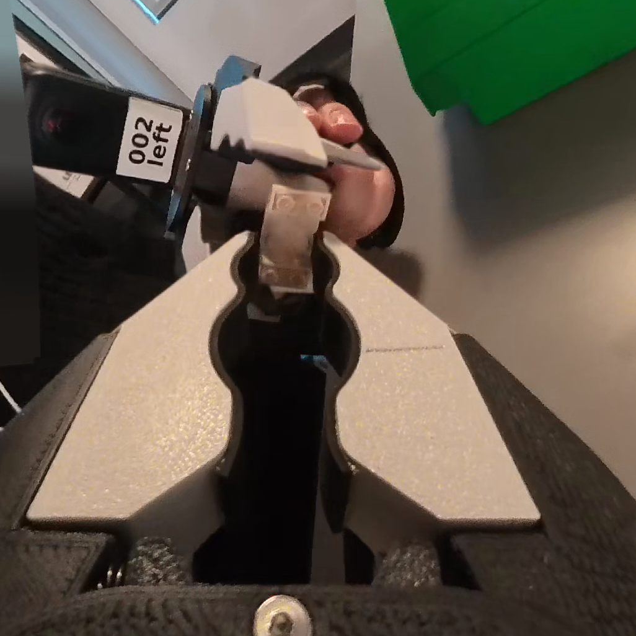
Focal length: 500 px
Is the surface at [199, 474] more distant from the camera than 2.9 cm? Yes.
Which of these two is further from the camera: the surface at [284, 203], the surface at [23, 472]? The surface at [284, 203].
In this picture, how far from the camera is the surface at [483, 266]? Roughly 23.7 cm.
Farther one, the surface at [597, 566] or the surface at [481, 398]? The surface at [481, 398].
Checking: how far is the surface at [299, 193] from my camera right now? Roughly 13.0 cm.
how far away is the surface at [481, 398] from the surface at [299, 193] Roughly 7.2 cm.
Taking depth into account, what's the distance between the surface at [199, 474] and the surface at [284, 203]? Roughly 8.0 cm.
